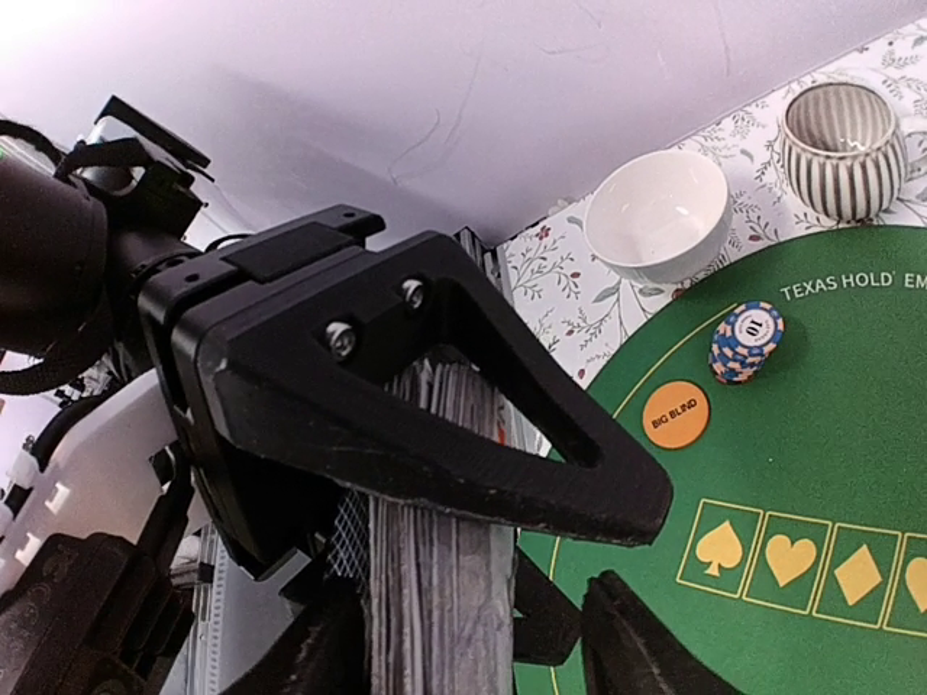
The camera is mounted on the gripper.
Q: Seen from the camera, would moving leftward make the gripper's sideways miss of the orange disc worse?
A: yes
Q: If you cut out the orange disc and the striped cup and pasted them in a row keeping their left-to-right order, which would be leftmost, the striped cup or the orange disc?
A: the orange disc
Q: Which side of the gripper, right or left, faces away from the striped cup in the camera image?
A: left
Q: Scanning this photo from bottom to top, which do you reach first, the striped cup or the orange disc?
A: the orange disc
